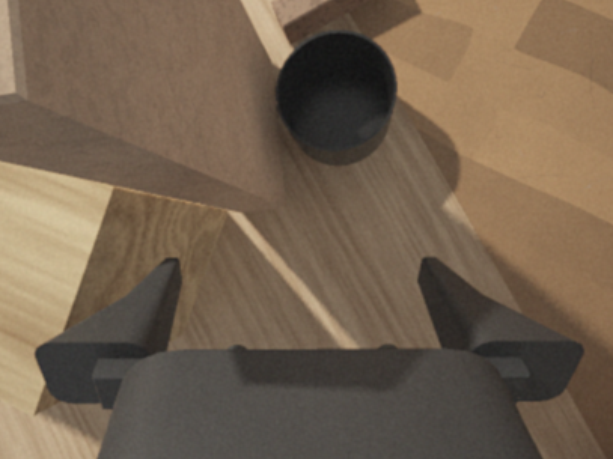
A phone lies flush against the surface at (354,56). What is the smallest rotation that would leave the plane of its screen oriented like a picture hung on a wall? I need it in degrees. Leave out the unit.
0

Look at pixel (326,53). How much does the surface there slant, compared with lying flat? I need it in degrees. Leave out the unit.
90

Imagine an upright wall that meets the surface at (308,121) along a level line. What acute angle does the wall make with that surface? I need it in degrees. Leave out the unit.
90

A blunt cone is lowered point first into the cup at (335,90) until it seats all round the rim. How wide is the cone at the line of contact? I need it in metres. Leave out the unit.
0.047

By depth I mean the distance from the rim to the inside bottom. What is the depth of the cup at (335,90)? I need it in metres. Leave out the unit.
0.039

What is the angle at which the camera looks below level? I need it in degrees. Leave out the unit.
83

